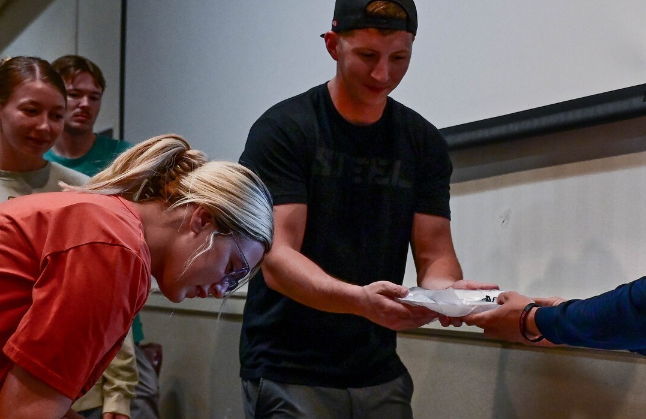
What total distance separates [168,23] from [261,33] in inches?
40.2

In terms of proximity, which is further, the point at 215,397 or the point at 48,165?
the point at 215,397

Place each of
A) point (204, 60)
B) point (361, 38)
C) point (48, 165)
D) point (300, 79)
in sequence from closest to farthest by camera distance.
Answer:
point (361, 38) → point (48, 165) → point (300, 79) → point (204, 60)

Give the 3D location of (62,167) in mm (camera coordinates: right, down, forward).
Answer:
(-700, -111, 2435)

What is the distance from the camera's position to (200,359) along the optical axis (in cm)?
403

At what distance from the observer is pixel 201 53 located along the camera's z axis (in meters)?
4.20

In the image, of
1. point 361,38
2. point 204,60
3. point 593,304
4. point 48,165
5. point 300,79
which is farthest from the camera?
point 204,60

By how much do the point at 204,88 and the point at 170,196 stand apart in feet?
9.41

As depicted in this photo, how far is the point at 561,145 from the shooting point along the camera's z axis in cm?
225

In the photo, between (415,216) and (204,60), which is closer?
(415,216)

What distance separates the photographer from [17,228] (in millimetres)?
1238

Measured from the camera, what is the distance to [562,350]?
2186mm

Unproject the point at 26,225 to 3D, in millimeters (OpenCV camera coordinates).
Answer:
(-404, 22, 1231)

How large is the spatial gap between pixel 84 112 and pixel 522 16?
1.61 m

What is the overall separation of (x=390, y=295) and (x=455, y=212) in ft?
2.78

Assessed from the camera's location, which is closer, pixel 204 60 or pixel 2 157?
pixel 2 157

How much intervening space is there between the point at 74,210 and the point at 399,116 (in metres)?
1.09

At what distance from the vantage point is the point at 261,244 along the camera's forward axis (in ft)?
4.58

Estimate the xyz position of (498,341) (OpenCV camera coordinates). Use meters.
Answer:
(0.47, 0.36, 2.37)

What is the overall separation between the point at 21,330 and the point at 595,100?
4.77 ft

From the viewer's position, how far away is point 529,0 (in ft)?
7.61

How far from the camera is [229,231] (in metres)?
1.33

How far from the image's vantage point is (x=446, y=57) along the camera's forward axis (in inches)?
104
